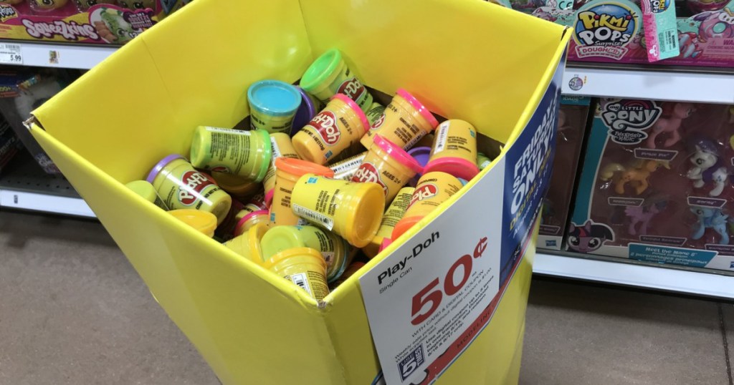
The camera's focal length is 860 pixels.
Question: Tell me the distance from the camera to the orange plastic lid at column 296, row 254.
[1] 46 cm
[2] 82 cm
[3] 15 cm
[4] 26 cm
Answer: 2

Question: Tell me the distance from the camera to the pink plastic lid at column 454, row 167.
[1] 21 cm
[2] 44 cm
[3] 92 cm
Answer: 3

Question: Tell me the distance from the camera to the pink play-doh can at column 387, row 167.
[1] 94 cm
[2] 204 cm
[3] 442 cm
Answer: 1

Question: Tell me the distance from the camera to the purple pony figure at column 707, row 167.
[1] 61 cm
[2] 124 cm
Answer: 2

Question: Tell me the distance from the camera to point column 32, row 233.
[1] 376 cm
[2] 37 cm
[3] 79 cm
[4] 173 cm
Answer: 4

